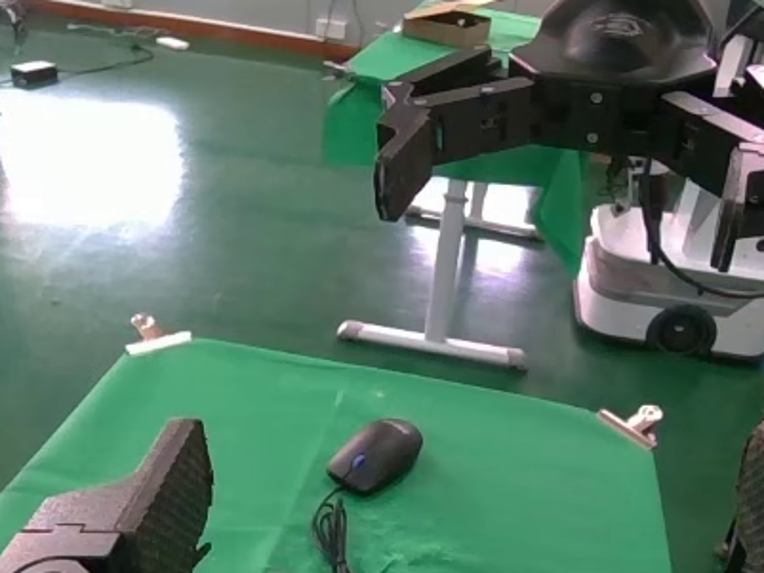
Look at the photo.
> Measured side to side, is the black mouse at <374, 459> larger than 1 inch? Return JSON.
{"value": true}
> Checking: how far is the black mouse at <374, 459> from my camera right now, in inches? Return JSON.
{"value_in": 32.4}
